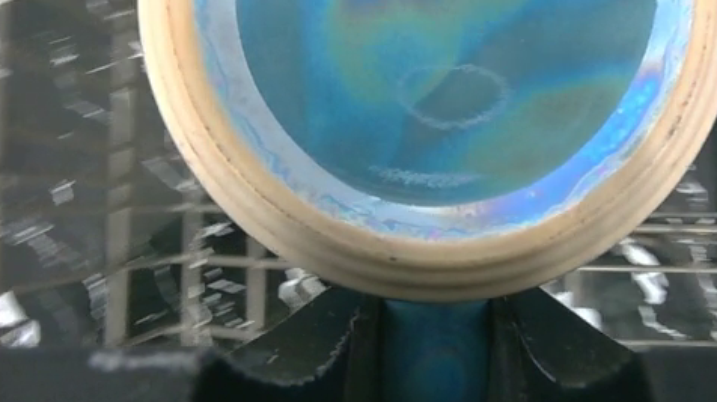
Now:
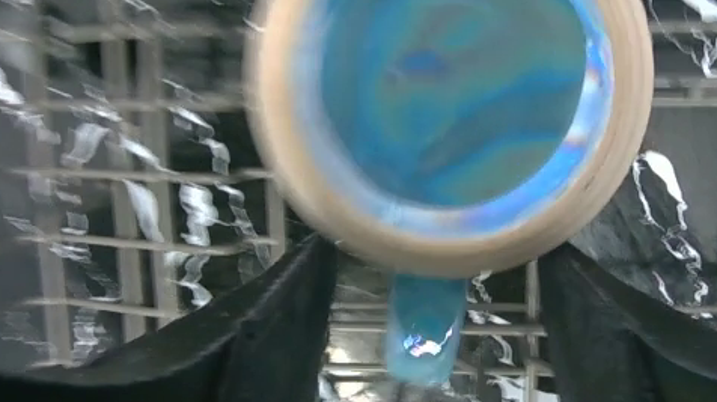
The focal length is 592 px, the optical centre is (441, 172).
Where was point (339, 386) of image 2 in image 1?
hidden
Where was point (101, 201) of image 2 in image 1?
hidden
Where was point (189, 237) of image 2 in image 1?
hidden
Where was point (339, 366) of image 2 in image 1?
hidden
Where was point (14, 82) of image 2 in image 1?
hidden
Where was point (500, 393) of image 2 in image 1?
hidden
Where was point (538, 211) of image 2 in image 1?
moved
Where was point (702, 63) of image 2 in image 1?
hidden
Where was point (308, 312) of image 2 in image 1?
on the gripper
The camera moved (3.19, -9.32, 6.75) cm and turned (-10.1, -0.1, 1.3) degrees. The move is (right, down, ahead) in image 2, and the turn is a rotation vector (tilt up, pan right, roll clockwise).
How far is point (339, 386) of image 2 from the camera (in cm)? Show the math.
Match in image 1: hidden, so can't triangulate
Depth by eye ~ 29.8 cm
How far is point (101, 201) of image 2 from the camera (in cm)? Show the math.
Match in image 1: hidden, so can't triangulate
Depth by eye ~ 29.6 cm
